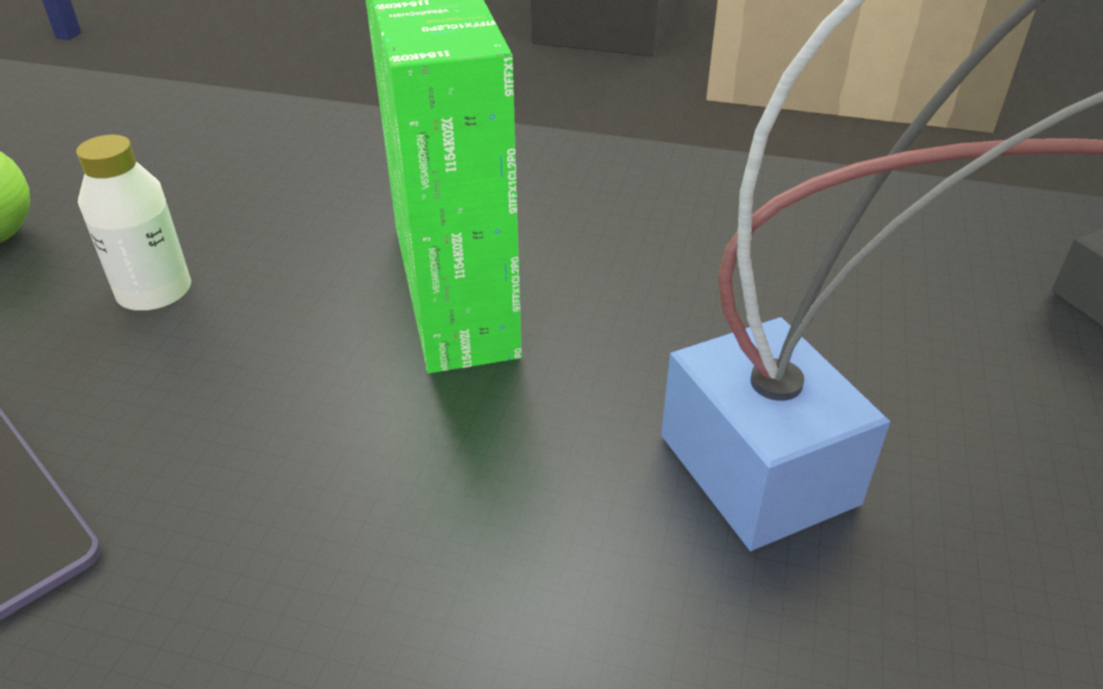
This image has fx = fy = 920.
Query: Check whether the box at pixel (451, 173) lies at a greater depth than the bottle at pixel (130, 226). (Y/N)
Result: N
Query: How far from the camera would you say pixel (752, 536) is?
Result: About 44.6 centimeters
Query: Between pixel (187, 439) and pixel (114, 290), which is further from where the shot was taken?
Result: Pixel (114, 290)
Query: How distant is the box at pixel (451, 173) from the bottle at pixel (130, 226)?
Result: About 22.6 centimeters
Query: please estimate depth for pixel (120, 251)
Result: About 57.0 centimeters
